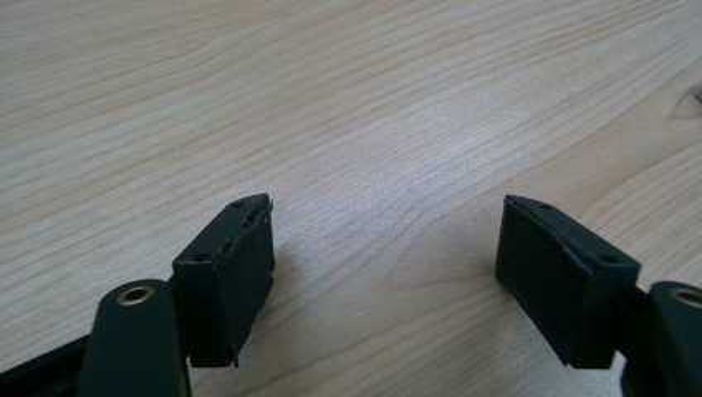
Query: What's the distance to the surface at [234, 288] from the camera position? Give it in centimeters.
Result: The distance from the camera to the surface at [234, 288] is 7.0 cm.
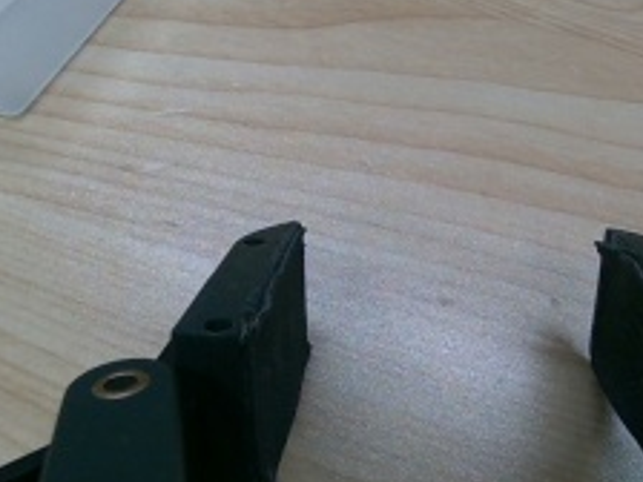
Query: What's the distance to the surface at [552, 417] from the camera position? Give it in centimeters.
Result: The distance from the camera to the surface at [552, 417] is 9.9 cm.
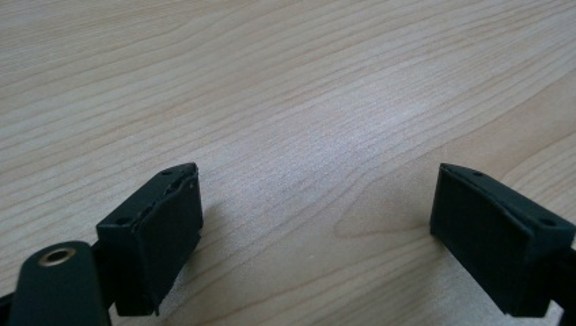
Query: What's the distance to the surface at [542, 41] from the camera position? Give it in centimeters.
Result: The distance from the camera to the surface at [542, 41] is 14.7 cm.
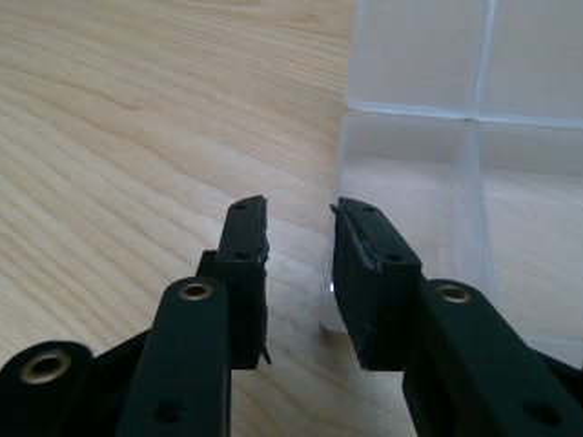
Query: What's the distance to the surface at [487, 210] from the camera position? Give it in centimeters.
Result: The distance from the camera to the surface at [487, 210] is 14.0 cm.
